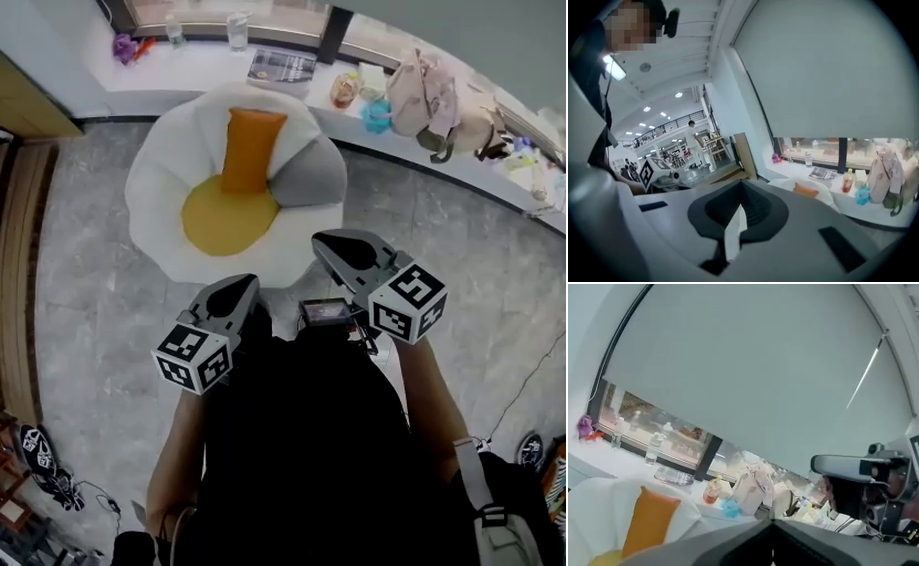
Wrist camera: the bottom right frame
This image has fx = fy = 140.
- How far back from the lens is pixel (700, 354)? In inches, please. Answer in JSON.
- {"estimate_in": 35.1}
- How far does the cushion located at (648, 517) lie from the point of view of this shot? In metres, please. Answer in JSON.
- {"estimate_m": 0.530}
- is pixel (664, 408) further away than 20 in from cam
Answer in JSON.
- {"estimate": true}
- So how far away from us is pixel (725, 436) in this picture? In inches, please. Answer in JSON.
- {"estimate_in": 39.5}
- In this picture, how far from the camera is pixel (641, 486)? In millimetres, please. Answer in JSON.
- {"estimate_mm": 590}
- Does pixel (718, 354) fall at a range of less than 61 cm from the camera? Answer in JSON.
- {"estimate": false}
